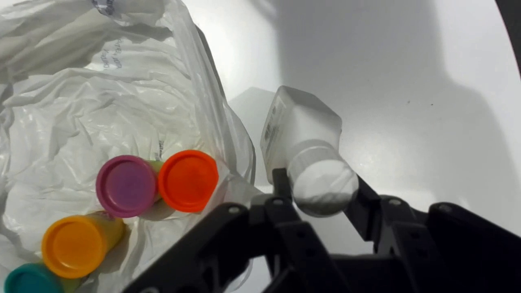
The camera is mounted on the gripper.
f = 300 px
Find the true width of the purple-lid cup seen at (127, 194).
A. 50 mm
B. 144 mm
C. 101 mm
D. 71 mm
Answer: A
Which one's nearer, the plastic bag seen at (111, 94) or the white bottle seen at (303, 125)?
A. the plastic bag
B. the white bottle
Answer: B
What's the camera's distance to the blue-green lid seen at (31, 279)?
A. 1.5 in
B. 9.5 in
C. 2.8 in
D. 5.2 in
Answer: B
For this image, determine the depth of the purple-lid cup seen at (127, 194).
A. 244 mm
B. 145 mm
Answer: A
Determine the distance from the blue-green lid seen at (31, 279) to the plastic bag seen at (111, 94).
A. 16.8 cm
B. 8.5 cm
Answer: A
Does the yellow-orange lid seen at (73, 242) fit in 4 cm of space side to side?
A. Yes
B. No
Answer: B
